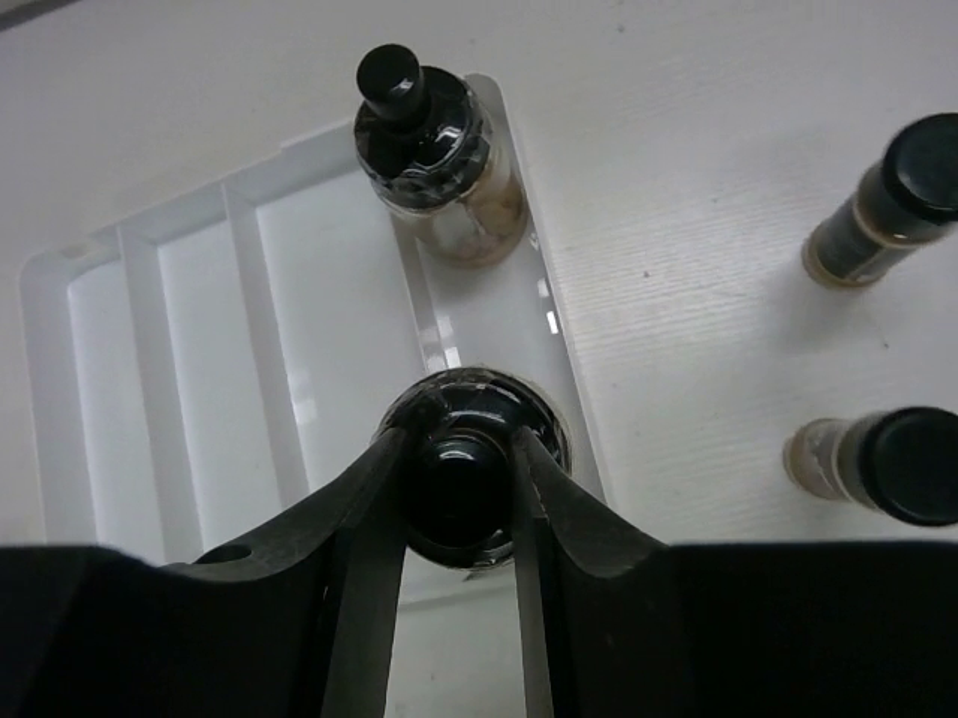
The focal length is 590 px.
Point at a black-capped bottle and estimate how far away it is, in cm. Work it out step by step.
Position in the image: (434, 157)
Edges: (374, 186), (493, 126)
Size in pixels = sqrt((493 - 374)^2 + (186 - 126)^2) = 133 px
Physical size: about 5.8 cm
Depth = focal length * physical size / size in pixels = 590 * 5.8 / 133 = 25.7 cm
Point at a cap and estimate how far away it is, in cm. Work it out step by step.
Position in the image: (909, 449)
Edges: (907, 409), (907, 522)
Size in pixels = 522 - 409 = 113 px
Physical size: about 3.8 cm
Depth = focal length * physical size / size in pixels = 590 * 3.8 / 113 = 19.8 cm
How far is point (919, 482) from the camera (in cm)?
19.4
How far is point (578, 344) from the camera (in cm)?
33.2
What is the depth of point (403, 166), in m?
0.245
